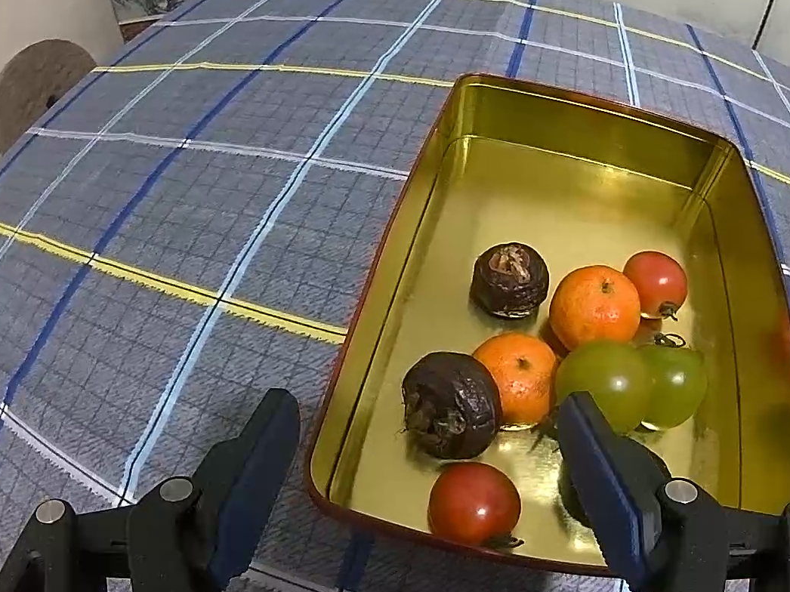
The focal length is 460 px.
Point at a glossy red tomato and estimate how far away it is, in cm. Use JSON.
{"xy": [472, 501], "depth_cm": 13.7}
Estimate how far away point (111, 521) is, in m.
0.063
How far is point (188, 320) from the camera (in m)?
0.206
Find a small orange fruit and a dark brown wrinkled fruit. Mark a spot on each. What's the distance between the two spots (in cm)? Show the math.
Small orange fruit: at (523, 362), depth ≈ 16.6 cm
Dark brown wrinkled fruit: at (452, 399), depth ≈ 14.8 cm
Gap across the image ≈ 2.8 cm
Depth gap = 16.6 − 14.8 = 1.8 cm
Distance = √(gap across the image² + depth gap²) = √(2.8² + 1.8²) = 3.3 cm
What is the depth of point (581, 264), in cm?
23.1
